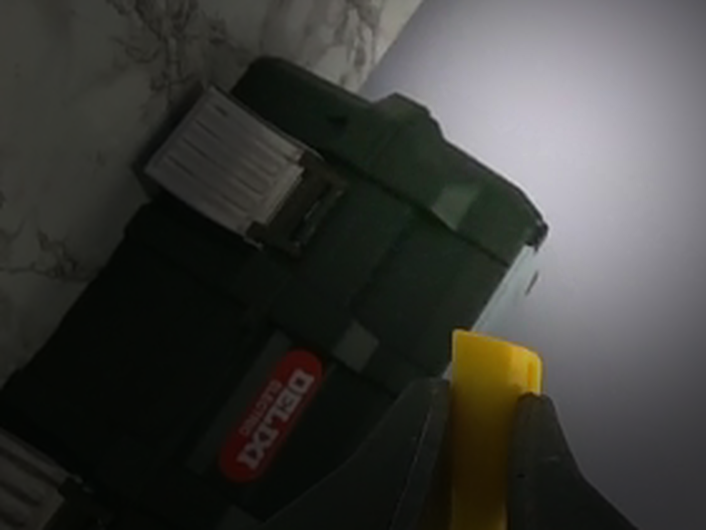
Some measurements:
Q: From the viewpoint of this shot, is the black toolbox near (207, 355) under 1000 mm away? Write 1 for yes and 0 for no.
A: 1
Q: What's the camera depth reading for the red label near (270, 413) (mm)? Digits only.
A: 557
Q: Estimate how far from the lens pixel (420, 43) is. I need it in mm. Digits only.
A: 869
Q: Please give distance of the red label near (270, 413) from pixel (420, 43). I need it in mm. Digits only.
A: 429
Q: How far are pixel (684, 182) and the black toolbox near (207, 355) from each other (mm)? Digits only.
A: 451
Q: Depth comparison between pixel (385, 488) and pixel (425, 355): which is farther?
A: pixel (425, 355)
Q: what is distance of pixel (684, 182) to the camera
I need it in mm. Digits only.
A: 805
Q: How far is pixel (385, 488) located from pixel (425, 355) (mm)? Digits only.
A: 465
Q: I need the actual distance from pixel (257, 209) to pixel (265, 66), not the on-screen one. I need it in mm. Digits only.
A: 112
